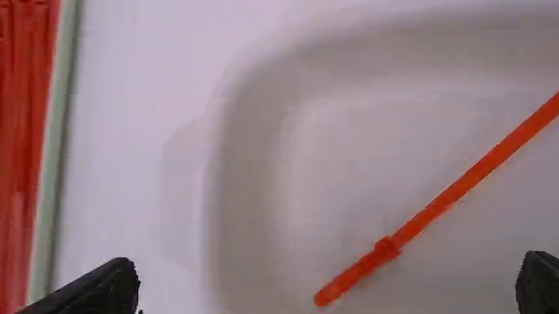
fingertips → the bowl at (x=235, y=189): 13 cm
